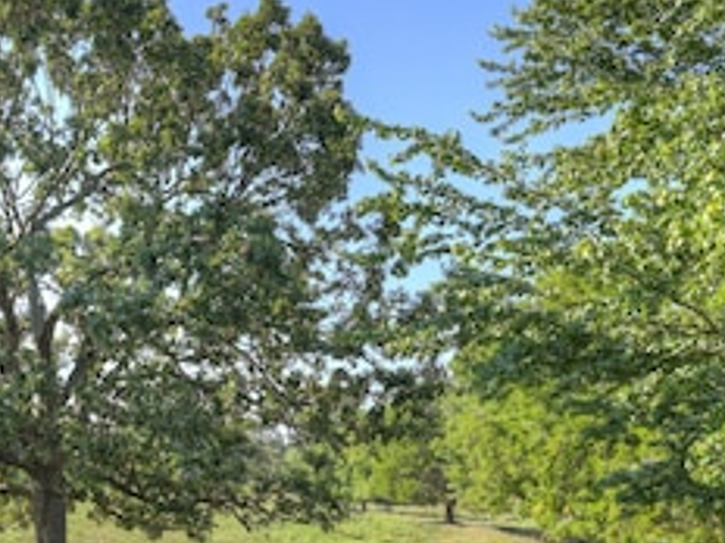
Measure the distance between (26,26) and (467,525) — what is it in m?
51.3

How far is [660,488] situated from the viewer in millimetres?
15381

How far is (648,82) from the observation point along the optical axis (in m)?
16.6

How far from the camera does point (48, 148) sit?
22017 mm

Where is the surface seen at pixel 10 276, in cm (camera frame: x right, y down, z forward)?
(-832, 10, 2157)

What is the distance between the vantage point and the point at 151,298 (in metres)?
19.5

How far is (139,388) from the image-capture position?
68.4ft

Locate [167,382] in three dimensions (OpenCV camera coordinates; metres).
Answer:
(-4.61, 2.59, 21.62)

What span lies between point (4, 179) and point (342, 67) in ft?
30.5

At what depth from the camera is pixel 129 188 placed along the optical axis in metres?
22.9

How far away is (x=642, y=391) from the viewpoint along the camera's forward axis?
14330mm

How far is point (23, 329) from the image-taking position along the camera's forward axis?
2357 cm

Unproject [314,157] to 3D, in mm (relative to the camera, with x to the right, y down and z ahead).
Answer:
(-1380, -2822, 24837)

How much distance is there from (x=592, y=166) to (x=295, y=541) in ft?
121

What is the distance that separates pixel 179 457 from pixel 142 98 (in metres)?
9.25

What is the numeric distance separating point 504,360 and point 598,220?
2723 mm

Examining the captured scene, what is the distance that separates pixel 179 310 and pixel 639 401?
996 centimetres

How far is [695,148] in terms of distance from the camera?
13.3m
